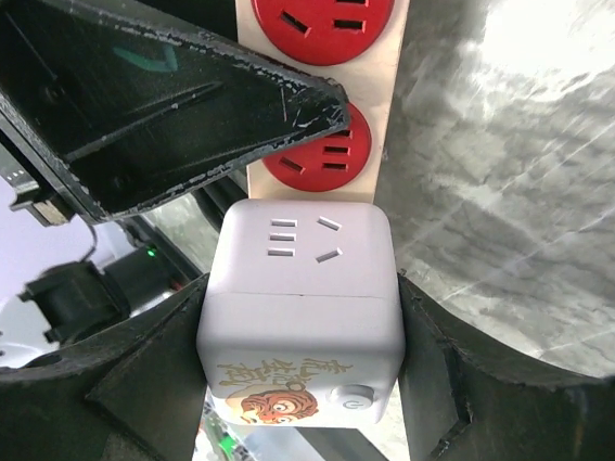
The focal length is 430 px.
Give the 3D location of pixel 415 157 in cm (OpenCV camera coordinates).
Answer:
(4.2, -2.8, 16.2)

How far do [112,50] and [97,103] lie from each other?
0.017m

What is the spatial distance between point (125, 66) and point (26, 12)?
2.5 centimetres

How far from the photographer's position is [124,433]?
7.8cm

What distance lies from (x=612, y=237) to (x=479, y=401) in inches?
3.52

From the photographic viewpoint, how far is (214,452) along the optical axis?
1019mm

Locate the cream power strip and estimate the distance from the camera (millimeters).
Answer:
[382, 81], 122 millimeters

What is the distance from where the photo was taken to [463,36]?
126 mm

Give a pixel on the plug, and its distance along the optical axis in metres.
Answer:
(302, 299), 0.116 metres

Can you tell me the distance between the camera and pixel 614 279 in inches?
5.00

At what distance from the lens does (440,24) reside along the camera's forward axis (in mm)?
129

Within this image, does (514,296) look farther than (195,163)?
Yes

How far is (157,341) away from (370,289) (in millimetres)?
56

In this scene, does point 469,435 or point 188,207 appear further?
point 188,207

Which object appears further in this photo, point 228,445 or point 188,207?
point 228,445

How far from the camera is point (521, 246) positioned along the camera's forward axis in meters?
0.147

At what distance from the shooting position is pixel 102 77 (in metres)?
0.118

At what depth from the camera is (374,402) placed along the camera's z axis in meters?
0.124

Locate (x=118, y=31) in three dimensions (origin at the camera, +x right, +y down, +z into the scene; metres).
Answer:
(-0.048, -0.051, 0.109)
